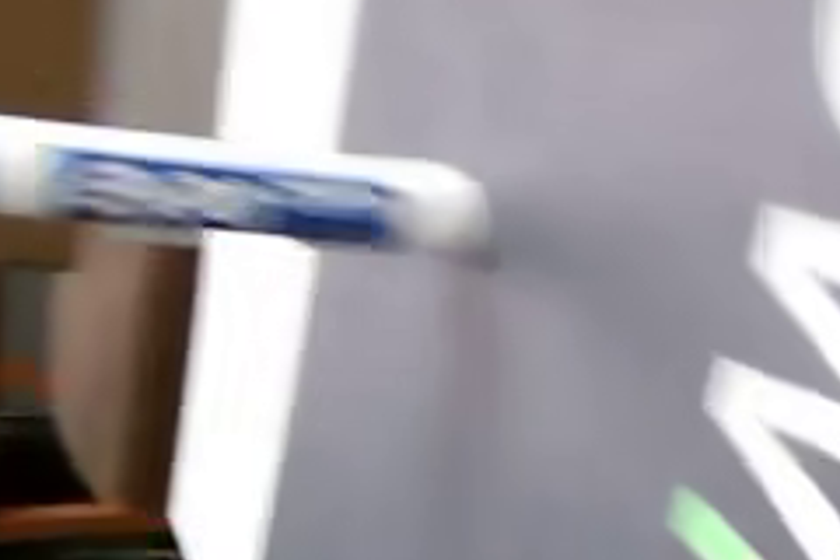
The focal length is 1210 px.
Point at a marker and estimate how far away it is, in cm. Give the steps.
Pixel: (124, 176)
Edge pixels: (115, 227), (125, 130)
Size in the image = √((125 - 115)² + (227 - 130)²) = 98 px
Real size ≈ 1.7 cm
Distance = focal length × real size / size in the image = 1210 × 1.7 / 98 = 21.0 cm
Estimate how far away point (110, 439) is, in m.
1.70
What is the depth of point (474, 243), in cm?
24.7
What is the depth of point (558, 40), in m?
0.22
